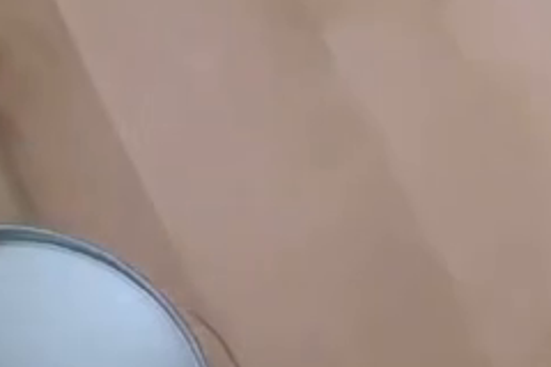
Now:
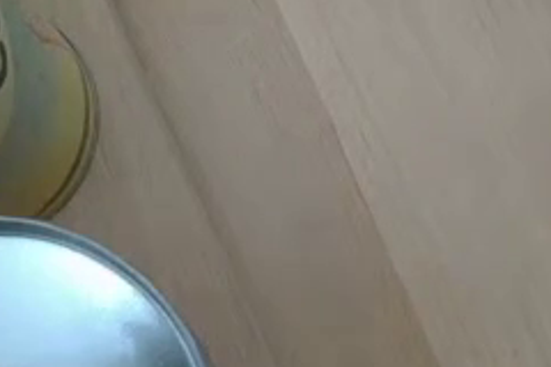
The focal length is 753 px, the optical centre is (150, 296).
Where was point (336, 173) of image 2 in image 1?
[184, 291]
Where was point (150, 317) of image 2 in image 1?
moved
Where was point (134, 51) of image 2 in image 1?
[24, 198]
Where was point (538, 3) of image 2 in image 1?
[323, 164]
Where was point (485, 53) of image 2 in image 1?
[288, 201]
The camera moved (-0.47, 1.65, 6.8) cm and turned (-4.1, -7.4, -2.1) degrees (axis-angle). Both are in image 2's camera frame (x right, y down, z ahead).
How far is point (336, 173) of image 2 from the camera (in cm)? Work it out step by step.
In image 1: (184, 291)
Lens distortion: small
Without the rotation = (184, 291) rotated by (4.1, 7.4, 2.1) degrees = (284, 240)
Parallax in y = 240 - 173 = 67 px
Pixels from centre = 240 - 296 = -56 px
Depth = (focal length × move down - pixels from centre × move ahead) / parallax = (753 × 1.65 - (-56) × 6.8) / 67 = (1242.45 - (-380.8)) / 67 = 1623.25 / 67 = 24.2 cm
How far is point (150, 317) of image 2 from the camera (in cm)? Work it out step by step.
In image 1: it moved, so can't triangulate
Depth ≈ 12.0 cm
